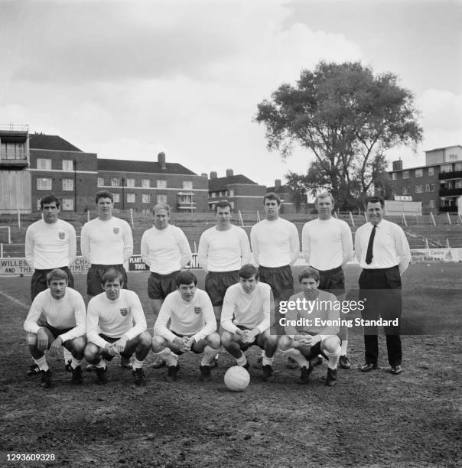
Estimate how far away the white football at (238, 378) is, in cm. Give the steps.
Edge pixels: (223, 378), (250, 378)
Actual size ≈ 29.3 cm
Size in pixels = 250 - 223 = 27 px
Focal length ≈ 510 px
Depth = focal length * actual size / size in pixels = 510 * 29.3 / 27 = 553.4 cm
